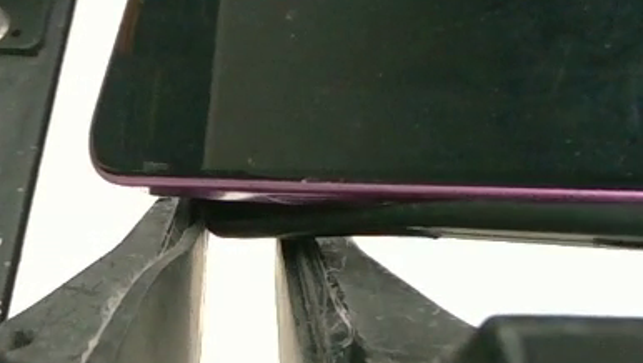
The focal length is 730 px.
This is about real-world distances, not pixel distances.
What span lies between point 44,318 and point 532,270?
32.3cm

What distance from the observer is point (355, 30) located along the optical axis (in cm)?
9.1

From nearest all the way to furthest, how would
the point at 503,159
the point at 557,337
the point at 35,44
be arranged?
the point at 557,337, the point at 503,159, the point at 35,44

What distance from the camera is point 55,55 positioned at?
1.345 ft

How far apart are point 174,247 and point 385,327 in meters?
0.040

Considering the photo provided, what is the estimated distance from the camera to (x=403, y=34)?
0.288 ft

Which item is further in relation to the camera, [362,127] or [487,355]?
[362,127]

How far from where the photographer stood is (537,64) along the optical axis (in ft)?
0.258

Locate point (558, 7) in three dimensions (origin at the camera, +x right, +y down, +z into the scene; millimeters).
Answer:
(25, -19, 79)

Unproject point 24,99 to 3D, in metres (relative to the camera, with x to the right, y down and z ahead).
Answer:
(-0.171, -0.047, 0.399)

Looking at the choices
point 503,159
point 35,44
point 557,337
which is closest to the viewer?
point 557,337

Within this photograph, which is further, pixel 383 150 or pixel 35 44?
pixel 35 44

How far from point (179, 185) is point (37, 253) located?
0.301m

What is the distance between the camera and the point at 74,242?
372mm

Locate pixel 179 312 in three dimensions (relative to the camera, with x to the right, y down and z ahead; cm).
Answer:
(-2.2, 2.0, 11.1)

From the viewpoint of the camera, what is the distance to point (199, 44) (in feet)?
0.334

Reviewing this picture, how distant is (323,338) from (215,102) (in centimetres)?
3.5

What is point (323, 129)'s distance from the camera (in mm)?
90

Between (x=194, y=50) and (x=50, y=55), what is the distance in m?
0.343

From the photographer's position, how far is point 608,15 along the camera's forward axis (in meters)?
0.076

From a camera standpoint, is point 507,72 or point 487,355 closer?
point 487,355

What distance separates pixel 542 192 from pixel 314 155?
0.027 metres

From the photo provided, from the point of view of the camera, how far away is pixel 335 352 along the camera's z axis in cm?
7.7
